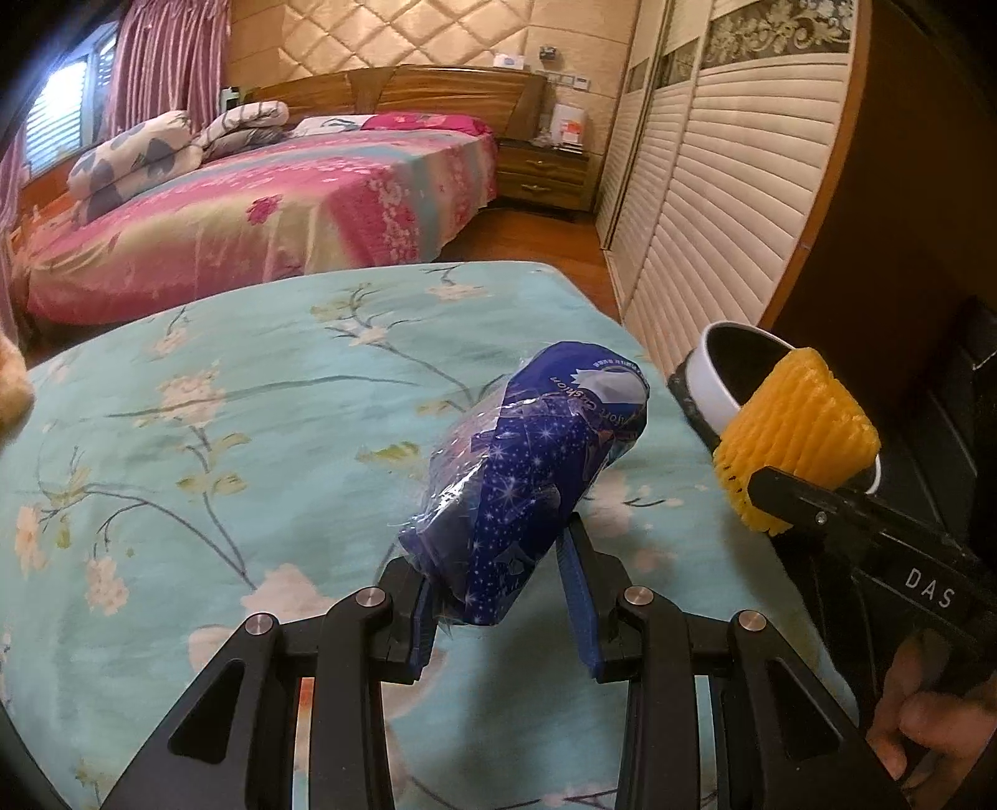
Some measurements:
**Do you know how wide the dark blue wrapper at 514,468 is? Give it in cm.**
3.9 centimeters.

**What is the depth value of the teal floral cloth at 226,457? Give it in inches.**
7.5 inches.

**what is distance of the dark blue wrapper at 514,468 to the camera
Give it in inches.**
3.7 inches.

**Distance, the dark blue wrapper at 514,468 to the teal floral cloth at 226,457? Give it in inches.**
7.5 inches.

